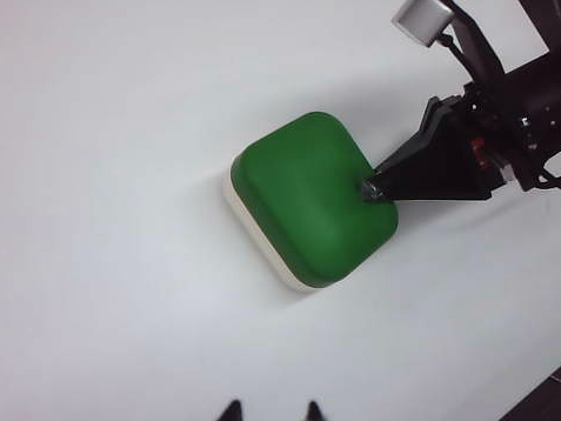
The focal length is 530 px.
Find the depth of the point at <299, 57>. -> 43.6 centimeters
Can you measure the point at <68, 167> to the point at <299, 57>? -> 19.9 centimeters
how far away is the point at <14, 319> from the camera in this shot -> 30.4 centimeters
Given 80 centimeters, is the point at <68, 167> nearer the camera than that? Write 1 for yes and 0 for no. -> 1
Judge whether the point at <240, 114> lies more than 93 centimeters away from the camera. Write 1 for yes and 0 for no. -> 0
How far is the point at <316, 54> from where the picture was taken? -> 44.3 centimeters
